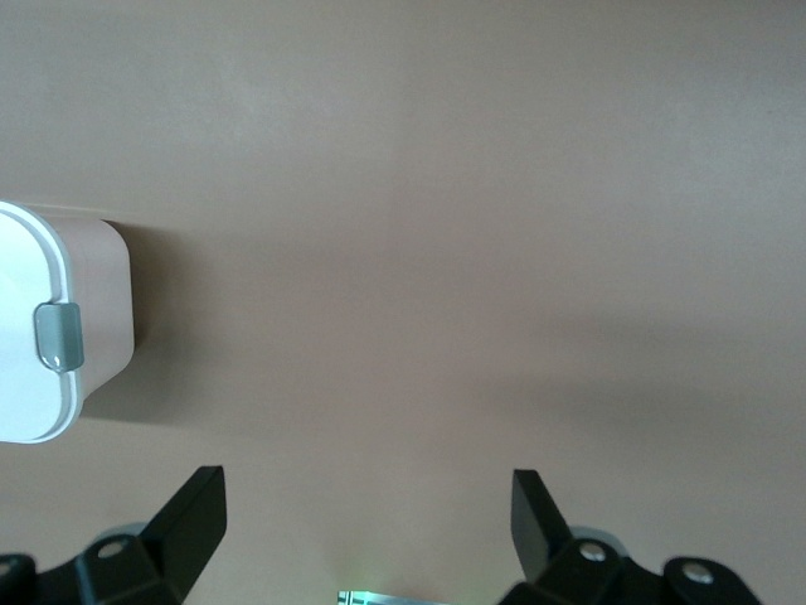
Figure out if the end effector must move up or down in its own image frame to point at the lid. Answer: up
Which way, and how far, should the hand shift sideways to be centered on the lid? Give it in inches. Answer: left 12.2 inches
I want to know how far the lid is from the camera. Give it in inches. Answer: about 16.8 inches
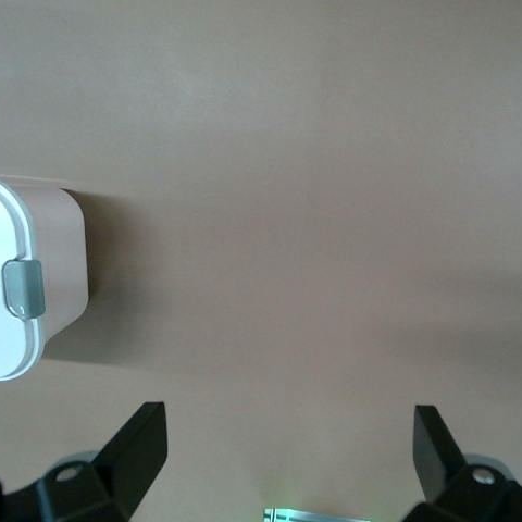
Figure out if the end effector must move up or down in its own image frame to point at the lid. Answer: up
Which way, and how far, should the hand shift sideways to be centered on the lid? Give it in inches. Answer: left 12.3 inches
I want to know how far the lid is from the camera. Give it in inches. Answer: about 17.0 inches
